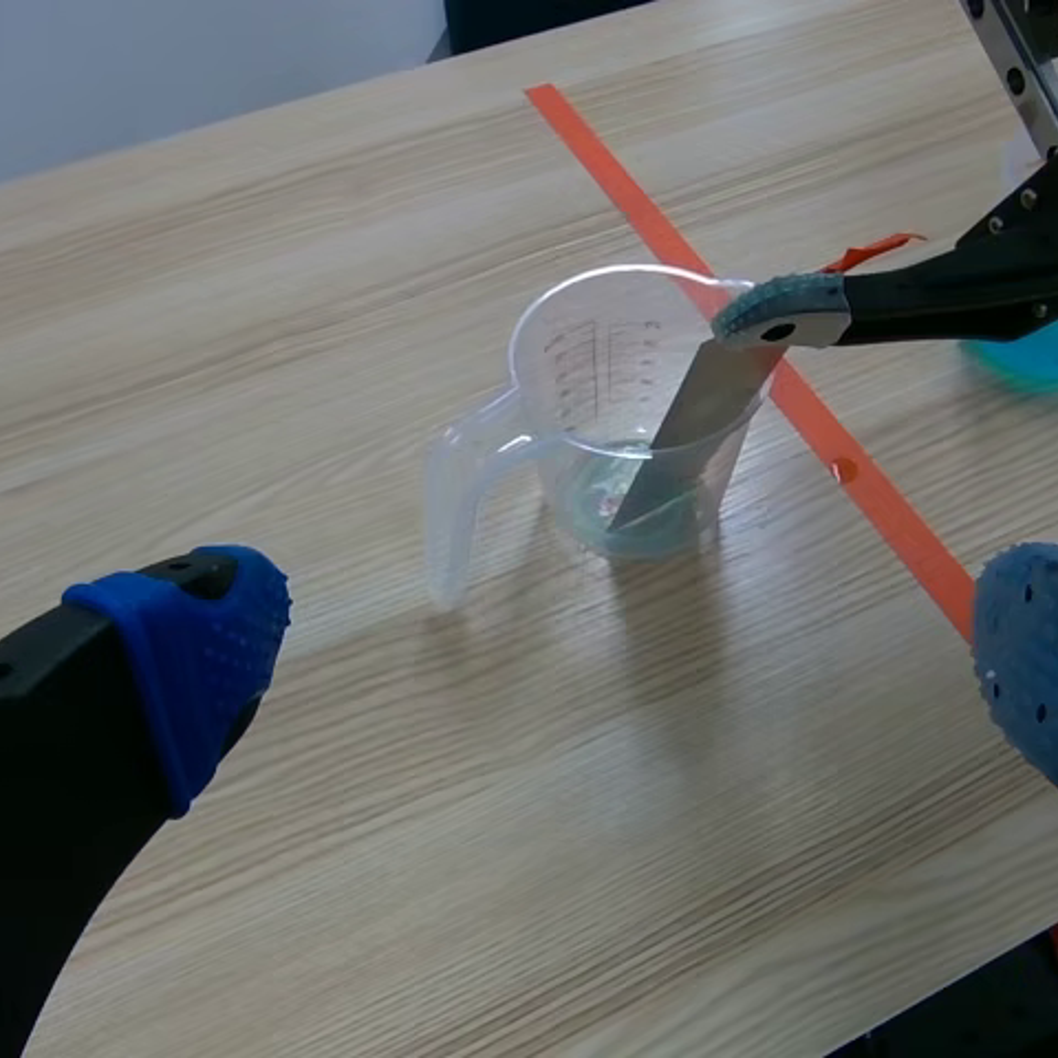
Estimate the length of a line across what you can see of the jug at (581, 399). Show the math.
Actual size ≈ 11.0 cm
Endpoints: (555, 288), (619, 558)
Size in the image = √((619 - 555)² + (558 - 288)²) = 277 px
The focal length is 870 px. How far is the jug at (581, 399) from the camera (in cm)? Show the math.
Distance = focal length × actual size / size in the image = 870 × 11.0 / 277 = 34.5 cm
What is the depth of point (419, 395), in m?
0.419
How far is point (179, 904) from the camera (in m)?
0.296
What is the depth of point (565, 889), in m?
0.293
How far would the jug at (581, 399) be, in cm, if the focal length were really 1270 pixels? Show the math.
Distance = focal length × actual size / size in the image = 1270 × 11.0 / 277 = 50.4 cm
